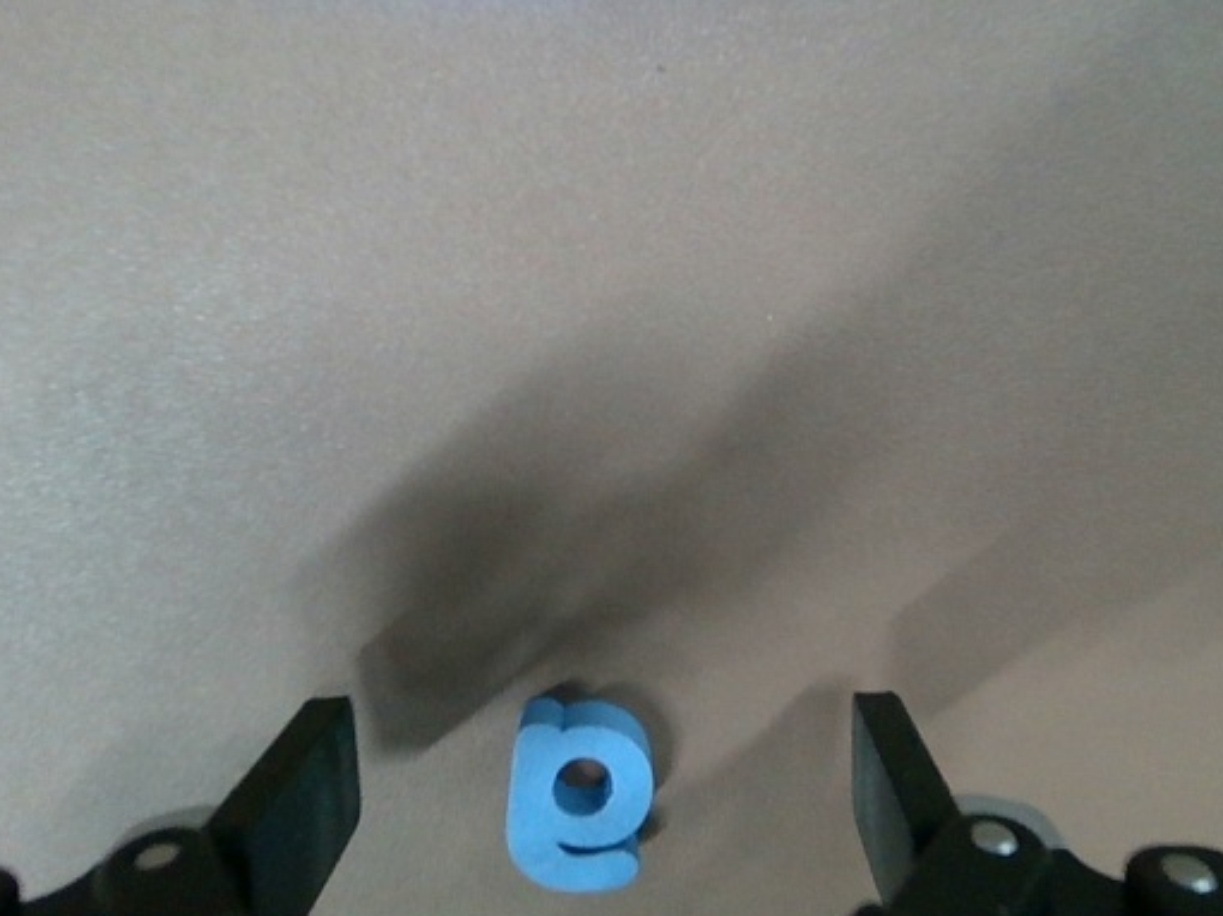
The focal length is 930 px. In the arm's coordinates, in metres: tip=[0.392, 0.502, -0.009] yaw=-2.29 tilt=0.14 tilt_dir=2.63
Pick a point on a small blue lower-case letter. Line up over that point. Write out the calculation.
Small blue lower-case letter: at (579, 787)
Spot straight below the gripper: (606, 715)
Offset right in the image ≈ -0.005 m
Offset up in the image ≈ -0.008 m
Image right, in the arm's axes = (cos(yaw), sin(yaw)) = (cos(-2.29), sin(-2.29)) = (-0.659, -0.752)
Image up, in the arm's axes = (-sin(yaw), cos(yaw)) = (0.752, -0.659)
Move = offset right · image right + offset up · image up = -0.005 · (-0.659, -0.752) + (-0.008) · (0.752, -0.659) = (-0.003, 0.009) m
New position = tip + move = (0.392, 0.502) + (-0.003, 0.009) = (0.389, 0.511) m
Distance to move = √((-0.003)² + 0.009²) = 0.009 m
Already lined up (within 0.02 m)? 0.009 < 0.02, so yes
